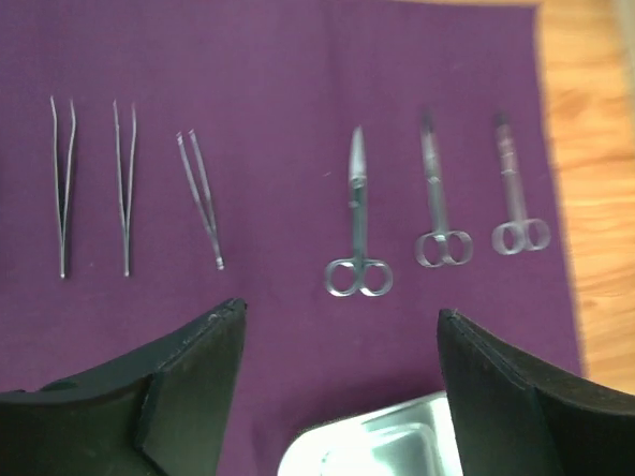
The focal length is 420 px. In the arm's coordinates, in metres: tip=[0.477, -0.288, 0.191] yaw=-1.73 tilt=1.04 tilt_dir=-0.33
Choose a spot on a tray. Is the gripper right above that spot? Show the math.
Tray: at (386, 461)
Going straight down, the gripper lands at: (280, 316)
Error right in the image ≈ 0.088 m
Error up in the image ≈ -0.111 m
Image right, in the arm's axes = (cos(yaw), sin(yaw)) = (cos(-1.73), sin(-1.73)) = (-0.159, -0.987)
Image up, in the arm's axes = (-sin(yaw), cos(yaw)) = (0.987, -0.159)
Move = error right · image right + error up · image up = 0.088 · (-0.159, -0.987) + (-0.111) · (0.987, -0.159) = (-0.124, -0.069) m
Target = tip + move = (0.477, -0.288) + (-0.124, -0.069) = (0.353, -0.357) m
Length of the move = √((-0.124)² + (-0.069)²) = 0.142 m
Lined up (within 0.02 m)? 0.142 ≥ 0.02, so no
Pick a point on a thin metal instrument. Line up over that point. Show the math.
Thin metal instrument: at (205, 209)
Going straight down, the gripper lands at: (280, 316)
Error right in the image ≈ -0.059 m
Error up in the image ≈ 0.075 m
Image right, in the arm's axes = (cos(yaw), sin(yaw)) = (cos(-1.73), sin(-1.73)) = (-0.159, -0.987)
Image up, in the arm's axes = (-sin(yaw), cos(yaw)) = (0.987, -0.159)
Move = error right · image right + error up · image up = -0.059 · (-0.159, -0.987) + 0.075 · (0.987, -0.159) = (0.083, 0.046) m
Target = tip + move = (0.477, -0.288) + (0.083, 0.046) = (0.560, -0.242) m
Length of the move = √(0.083² + 0.046²) = 0.095 m
Lined up before the move (within 0.02 m)? 0.095 ≥ 0.02, so no
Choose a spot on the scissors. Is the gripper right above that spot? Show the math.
Scissors: at (358, 263)
Going straight down, the gripper lands at: (280, 316)
Error right in the image ≈ 0.059 m
Error up in the image ≈ 0.043 m
Image right, in the arm's axes = (cos(yaw), sin(yaw)) = (cos(-1.73), sin(-1.73)) = (-0.159, -0.987)
Image up, in the arm's axes = (-sin(yaw), cos(yaw)) = (0.987, -0.159)
Move = error right · image right + error up · image up = 0.059 · (-0.159, -0.987) + 0.043 · (0.987, -0.159) = (0.033, -0.065) m
Target = tip + move = (0.477, -0.288) + (0.033, -0.065) = (0.510, -0.353) m
Length of the move = √(0.033² + (-0.065)²) = 0.073 m
Lined up (within 0.02 m)? 0.073 ≥ 0.02, so no
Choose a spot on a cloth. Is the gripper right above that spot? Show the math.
Cloth: at (275, 80)
Going straight down, the gripper lands at: (280, 316)
Error right in the image ≈ -0.014 m
Error up in the image ≈ 0.180 m
Image right, in the arm's axes = (cos(yaw), sin(yaw)) = (cos(-1.73), sin(-1.73)) = (-0.159, -0.987)
Image up, in the arm's axes = (-sin(yaw), cos(yaw)) = (0.987, -0.159)
Move = error right · image right + error up · image up = -0.014 · (-0.159, -0.987) + 0.180 · (0.987, -0.159) = (0.180, -0.015) m
Target = tip + move = (0.477, -0.288) + (0.180, -0.015) = (0.657, -0.303) m
Length of the move = √(0.180² + (-0.015)²) = 0.181 m
Lined up (within 0.02 m)? 0.181 ≥ 0.02, so no
